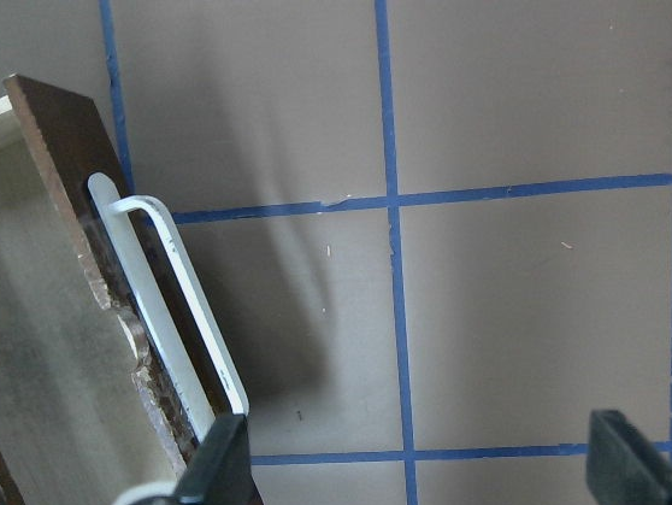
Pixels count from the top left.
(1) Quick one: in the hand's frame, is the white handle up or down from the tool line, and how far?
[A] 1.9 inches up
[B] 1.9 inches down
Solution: A
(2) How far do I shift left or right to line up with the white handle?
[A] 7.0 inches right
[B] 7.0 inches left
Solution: B
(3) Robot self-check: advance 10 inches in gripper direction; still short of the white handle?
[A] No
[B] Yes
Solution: A
